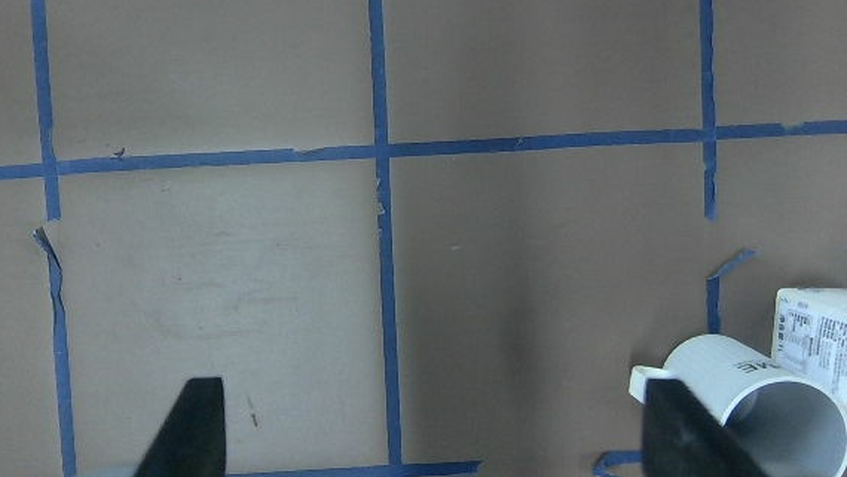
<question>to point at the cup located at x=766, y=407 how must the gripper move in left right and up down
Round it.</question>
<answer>26 centimetres to the right, then 16 centimetres down</answer>
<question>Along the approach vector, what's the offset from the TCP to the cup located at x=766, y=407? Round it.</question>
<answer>roughly 32 centimetres</answer>
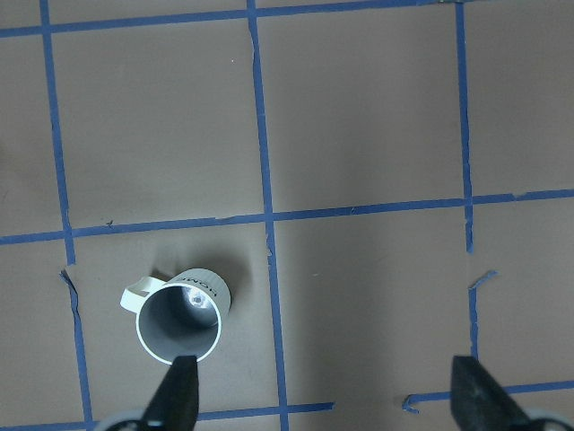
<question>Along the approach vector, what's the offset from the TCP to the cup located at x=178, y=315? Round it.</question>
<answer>roughly 33 centimetres</answer>
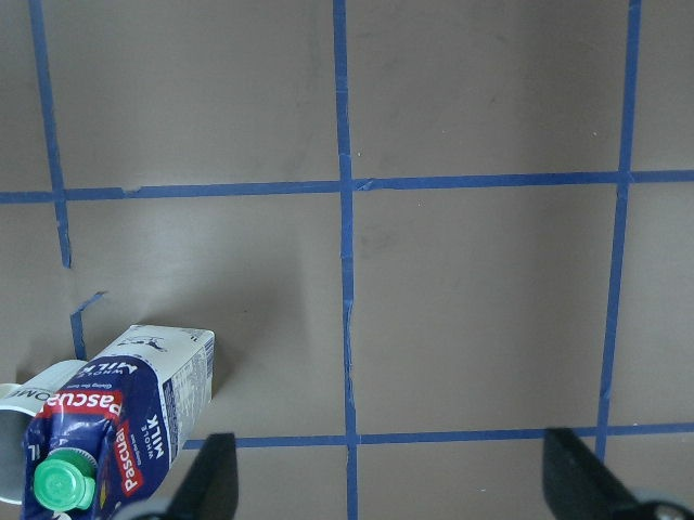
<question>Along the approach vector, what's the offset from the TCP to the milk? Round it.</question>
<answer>roughly 13 centimetres</answer>
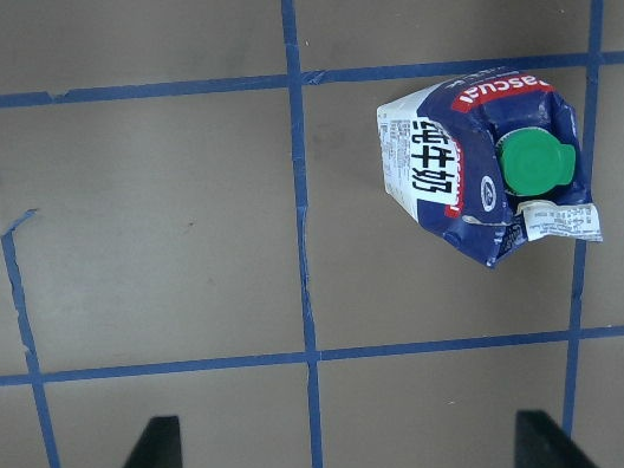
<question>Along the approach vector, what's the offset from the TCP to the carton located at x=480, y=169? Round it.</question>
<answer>roughly 12 centimetres</answer>
